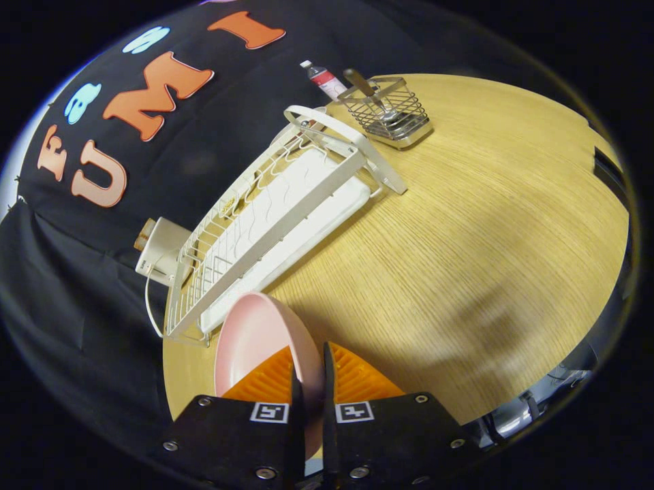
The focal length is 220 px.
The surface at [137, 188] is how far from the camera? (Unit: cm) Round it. 57 centimeters
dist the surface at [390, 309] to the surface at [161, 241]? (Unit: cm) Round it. 55 centimeters
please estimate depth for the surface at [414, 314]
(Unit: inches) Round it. 6 inches
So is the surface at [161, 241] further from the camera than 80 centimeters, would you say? nope
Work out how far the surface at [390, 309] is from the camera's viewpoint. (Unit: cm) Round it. 17 centimeters
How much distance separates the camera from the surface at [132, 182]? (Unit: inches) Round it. 21 inches
